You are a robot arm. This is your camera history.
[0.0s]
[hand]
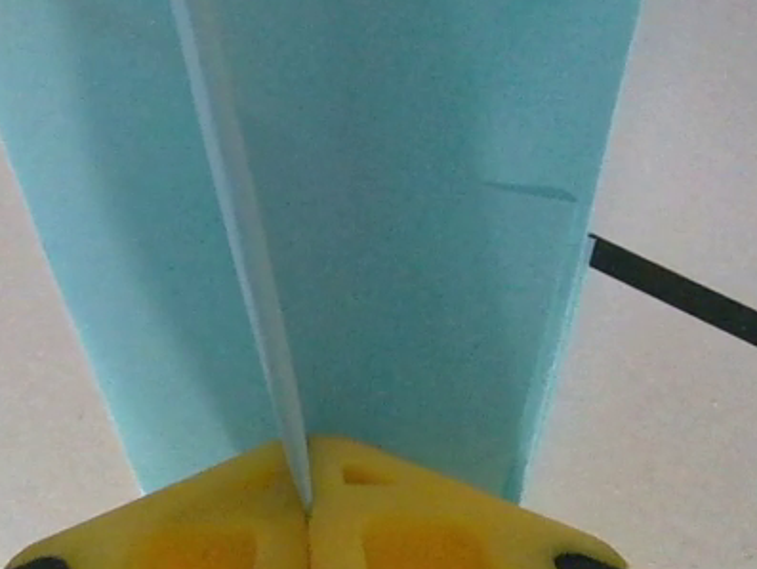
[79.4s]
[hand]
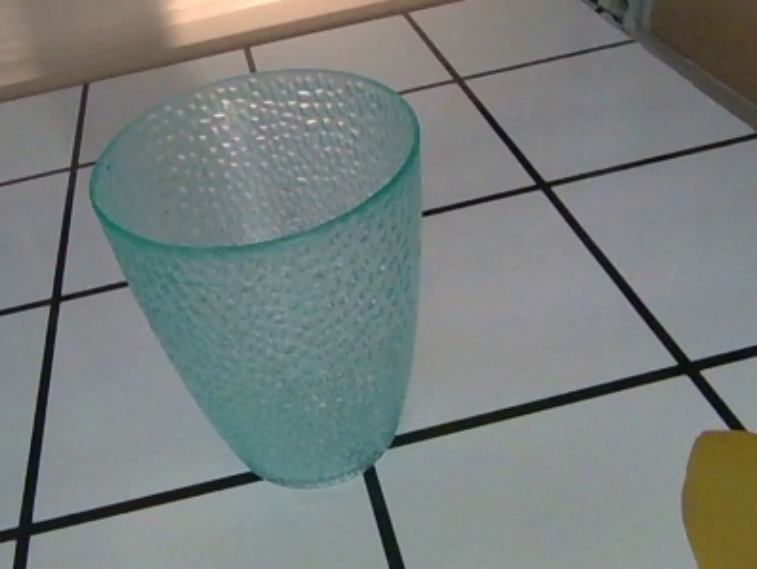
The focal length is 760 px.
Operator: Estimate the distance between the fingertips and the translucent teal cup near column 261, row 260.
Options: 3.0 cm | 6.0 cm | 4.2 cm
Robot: 6.0 cm
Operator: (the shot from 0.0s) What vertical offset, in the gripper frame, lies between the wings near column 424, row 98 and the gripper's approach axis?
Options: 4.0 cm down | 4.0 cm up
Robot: 4.0 cm up
